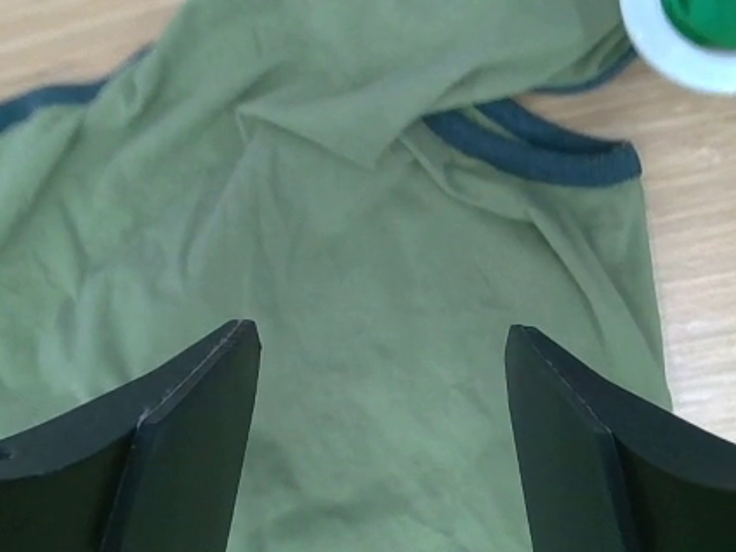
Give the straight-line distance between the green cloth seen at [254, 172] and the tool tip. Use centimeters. The green cloth seen at [254, 172] is located 24.0 centimeters from the end effector's fingertips.
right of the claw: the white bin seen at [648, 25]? yes
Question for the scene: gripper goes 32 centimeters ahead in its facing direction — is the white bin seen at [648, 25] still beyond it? no
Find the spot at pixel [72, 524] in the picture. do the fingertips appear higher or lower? The fingertips are higher in the picture.
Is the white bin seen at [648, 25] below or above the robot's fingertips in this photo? The white bin seen at [648, 25] appears above the robot's fingertips in the photo.
